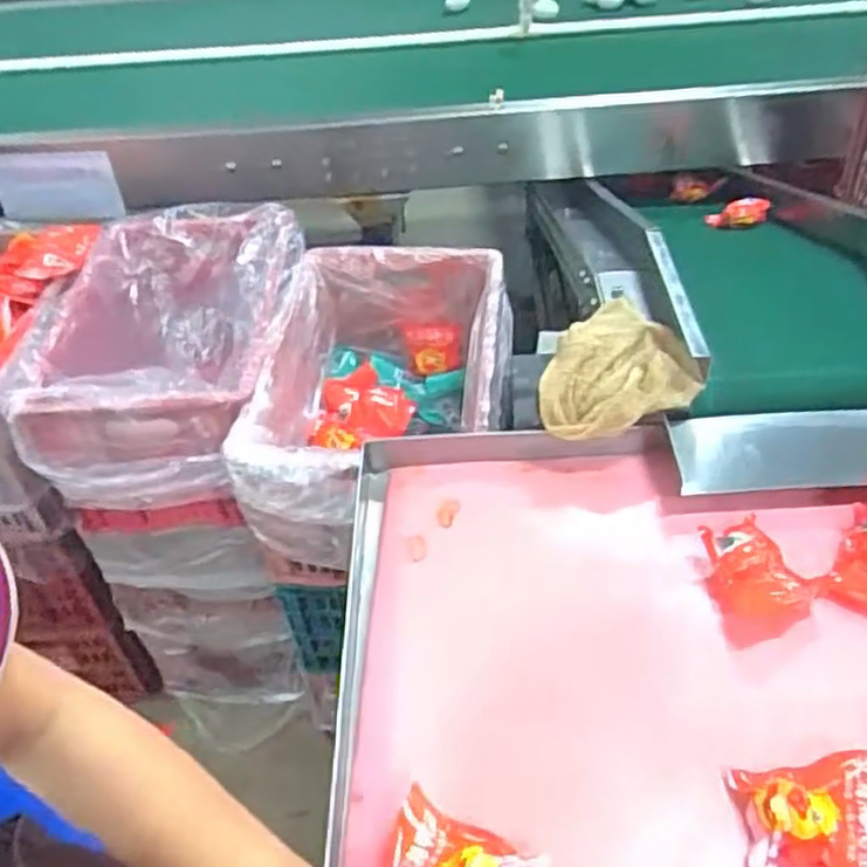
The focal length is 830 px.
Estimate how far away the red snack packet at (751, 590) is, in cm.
77.5
